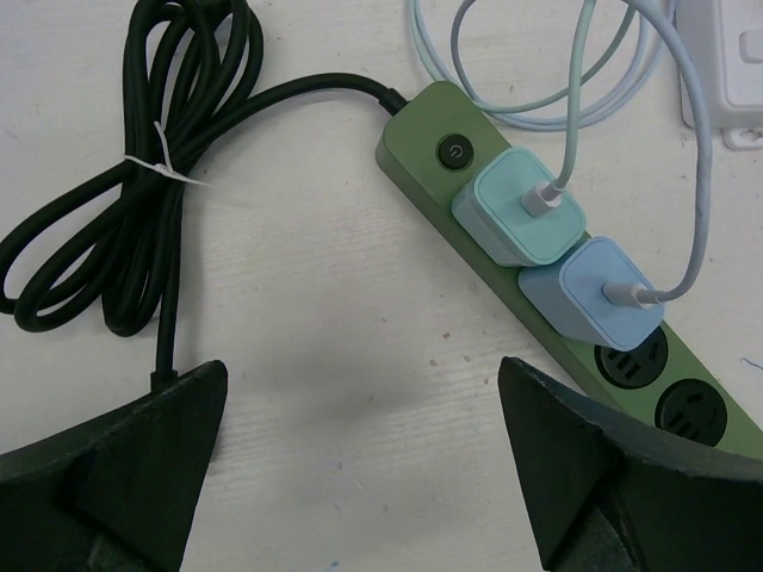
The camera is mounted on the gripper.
Work out the vector from the gripper's fingertips to the green power strip, giving x, y, z in mm along the camera axes x right, y down, z forward.
[21, -102, 56]

